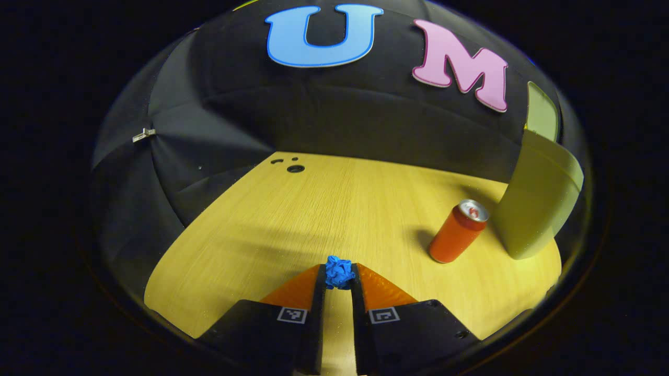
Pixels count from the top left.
What is the depth value of the surface at x=251, y=298?
Answer:
about 15.6 cm
i need the depth for the surface at x=475, y=170
Answer:
about 44.8 cm
distance camera the surface at x=191, y=181
Answer:
about 46.1 cm
